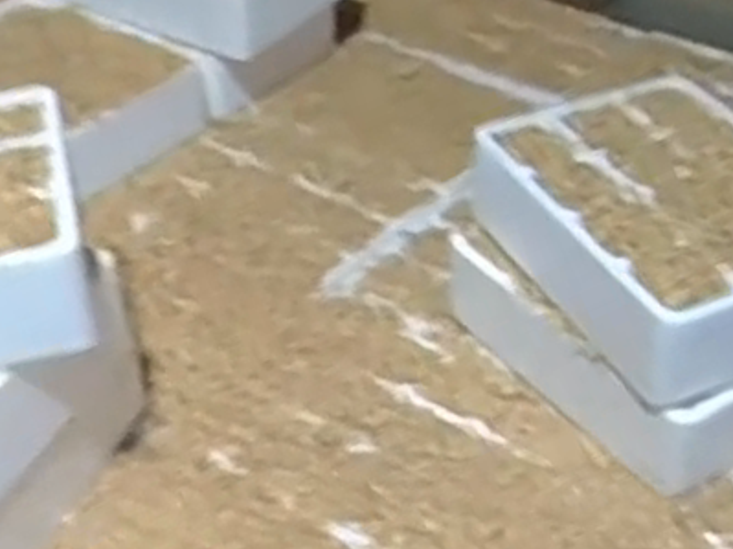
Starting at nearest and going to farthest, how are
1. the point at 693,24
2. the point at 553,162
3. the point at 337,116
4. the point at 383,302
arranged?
the point at 553,162 < the point at 383,302 < the point at 337,116 < the point at 693,24

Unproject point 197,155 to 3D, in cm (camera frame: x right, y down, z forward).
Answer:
(-15.4, -10.8, 113.5)

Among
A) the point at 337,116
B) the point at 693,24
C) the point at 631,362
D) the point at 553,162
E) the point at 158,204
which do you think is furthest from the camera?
the point at 693,24

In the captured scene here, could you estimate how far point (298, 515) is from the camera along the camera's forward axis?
2.586ft

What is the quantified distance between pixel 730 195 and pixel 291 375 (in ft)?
1.08

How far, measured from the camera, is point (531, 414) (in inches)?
33.41

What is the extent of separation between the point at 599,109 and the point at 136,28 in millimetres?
481

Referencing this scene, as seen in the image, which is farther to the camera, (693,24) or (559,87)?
(693,24)

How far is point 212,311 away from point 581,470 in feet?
1.01

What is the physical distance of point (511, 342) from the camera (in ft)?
2.88

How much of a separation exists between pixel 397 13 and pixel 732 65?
1.212 feet

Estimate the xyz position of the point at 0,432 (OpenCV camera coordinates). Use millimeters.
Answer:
(-198, 86, 676)

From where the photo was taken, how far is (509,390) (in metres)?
0.87

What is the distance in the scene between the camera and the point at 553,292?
2.703ft

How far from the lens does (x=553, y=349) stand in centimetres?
83.8

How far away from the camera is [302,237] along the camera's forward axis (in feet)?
3.36

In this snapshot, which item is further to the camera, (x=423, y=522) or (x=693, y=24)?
(x=693, y=24)

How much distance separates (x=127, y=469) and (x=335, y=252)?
28.1 cm

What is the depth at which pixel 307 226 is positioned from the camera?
3.405 feet

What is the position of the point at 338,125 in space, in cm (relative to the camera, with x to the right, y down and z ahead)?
(-2.6, -13.9, 116.3)

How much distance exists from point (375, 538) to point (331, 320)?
0.22m

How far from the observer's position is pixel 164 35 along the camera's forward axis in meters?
1.15

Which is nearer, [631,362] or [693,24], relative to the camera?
[631,362]
